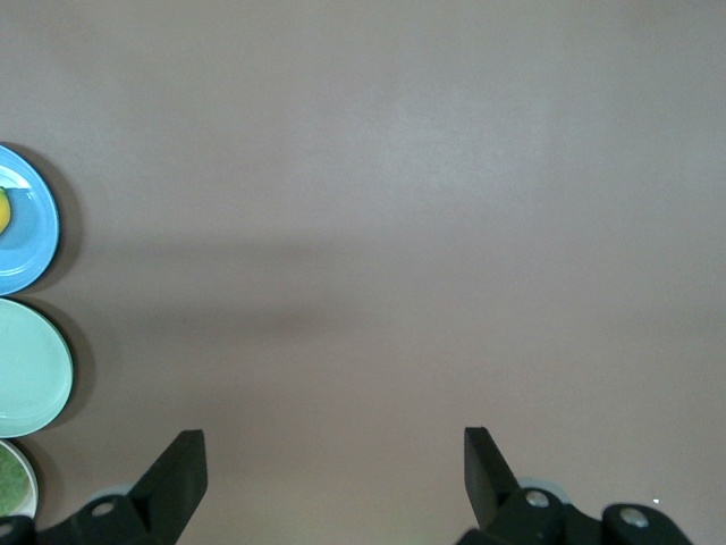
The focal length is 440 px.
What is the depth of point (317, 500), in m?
0.645
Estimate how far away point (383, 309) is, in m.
0.597
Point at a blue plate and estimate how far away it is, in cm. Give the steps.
Position in the image: (30, 234)
Edges: (30, 165), (30, 285)
Span in the image = 285 - 165 = 120 px
Actual span: about 15.2 cm
Depth = focal length * actual span / span in the image = 440 * 15.2 / 120 = 55.7 cm
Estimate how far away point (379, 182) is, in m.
0.567
